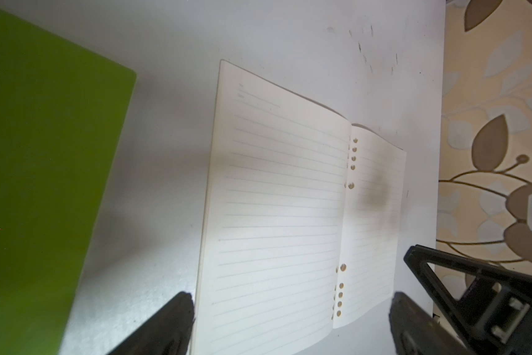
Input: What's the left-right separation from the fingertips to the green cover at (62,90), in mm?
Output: 100 mm to the left
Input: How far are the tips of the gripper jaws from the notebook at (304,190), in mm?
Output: 105 mm
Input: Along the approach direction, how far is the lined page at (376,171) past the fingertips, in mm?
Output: 187 mm
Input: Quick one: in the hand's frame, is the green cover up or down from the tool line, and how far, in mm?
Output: 82 mm up
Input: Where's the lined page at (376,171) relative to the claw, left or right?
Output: right
